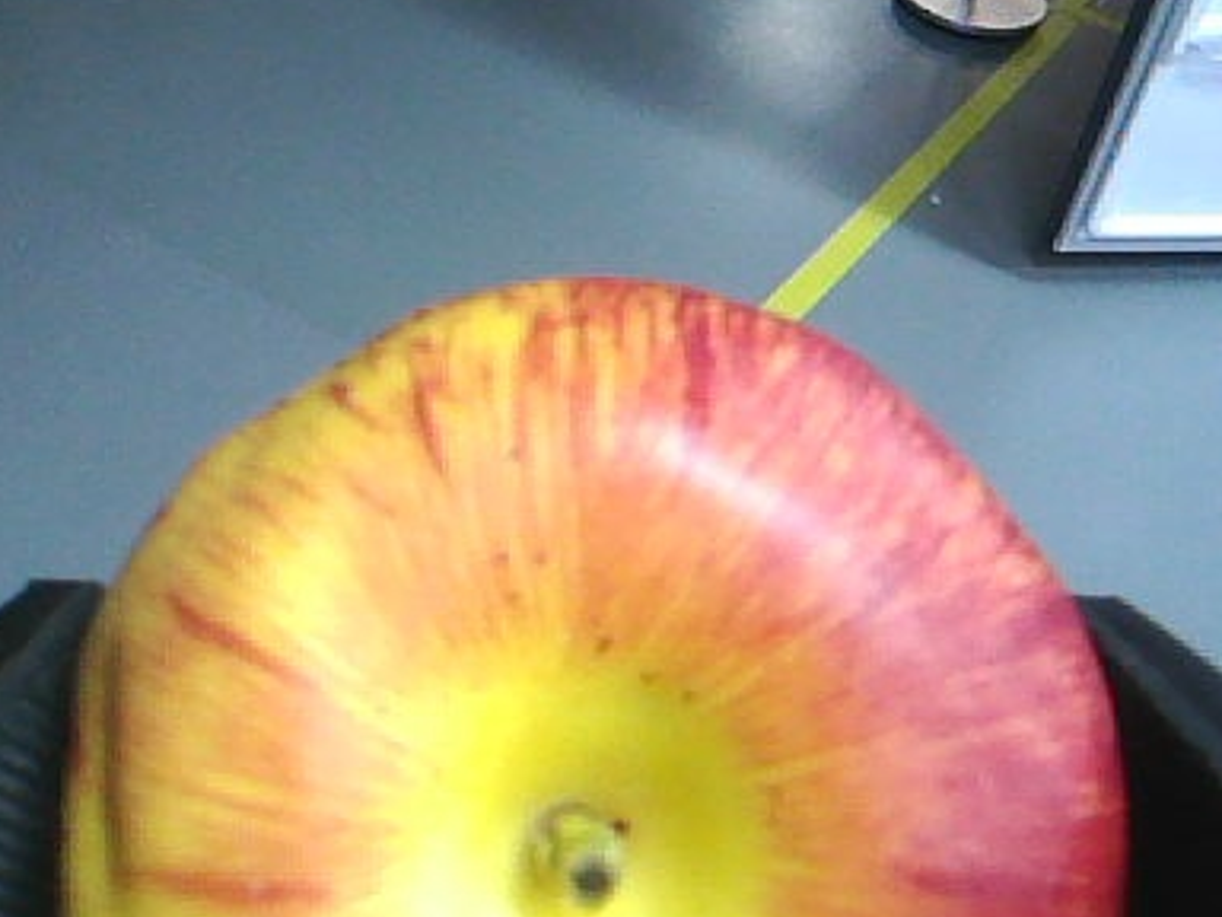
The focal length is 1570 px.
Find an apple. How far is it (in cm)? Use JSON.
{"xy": [593, 727], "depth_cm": 10.1}
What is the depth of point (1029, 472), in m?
1.876
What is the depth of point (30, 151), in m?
2.132
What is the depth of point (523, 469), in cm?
10.2
